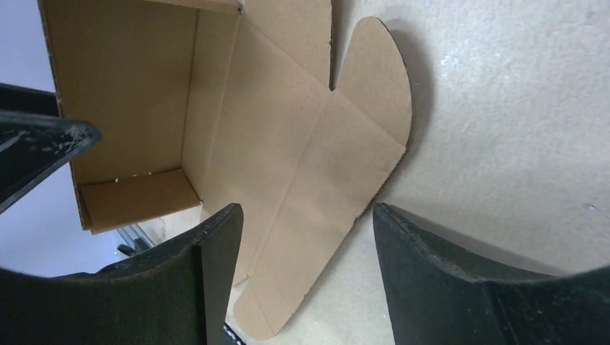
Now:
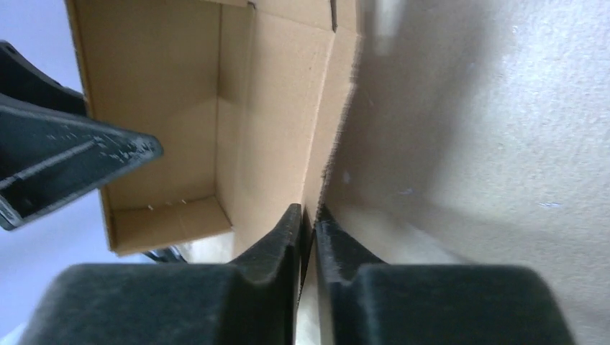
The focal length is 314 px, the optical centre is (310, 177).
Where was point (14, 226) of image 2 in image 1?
out of view
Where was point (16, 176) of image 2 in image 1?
out of view
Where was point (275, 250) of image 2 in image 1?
on the gripper
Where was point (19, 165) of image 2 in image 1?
out of view
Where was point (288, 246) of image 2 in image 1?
on the gripper
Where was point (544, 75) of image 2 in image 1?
out of view
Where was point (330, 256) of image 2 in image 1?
on the gripper
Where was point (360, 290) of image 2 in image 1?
on the gripper
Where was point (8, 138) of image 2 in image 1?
out of view
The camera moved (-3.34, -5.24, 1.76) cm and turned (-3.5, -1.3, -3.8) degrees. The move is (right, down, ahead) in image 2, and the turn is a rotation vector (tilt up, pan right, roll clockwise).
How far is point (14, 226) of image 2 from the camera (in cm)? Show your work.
Same point in image 1: out of view, so can't triangulate
Depth by eye ≈ 16.3 cm
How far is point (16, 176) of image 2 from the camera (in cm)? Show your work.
Same point in image 1: out of view, so can't triangulate
Depth by eye ≈ 16.5 cm
